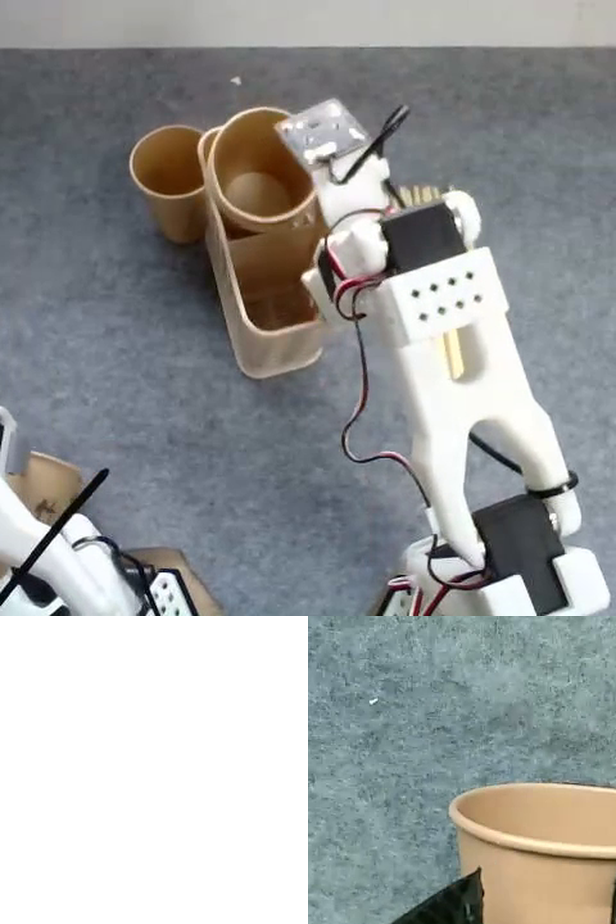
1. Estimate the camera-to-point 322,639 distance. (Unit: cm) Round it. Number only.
19
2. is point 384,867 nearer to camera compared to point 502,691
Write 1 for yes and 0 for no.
0
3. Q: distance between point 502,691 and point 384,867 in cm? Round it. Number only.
8
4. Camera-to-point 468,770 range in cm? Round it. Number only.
19
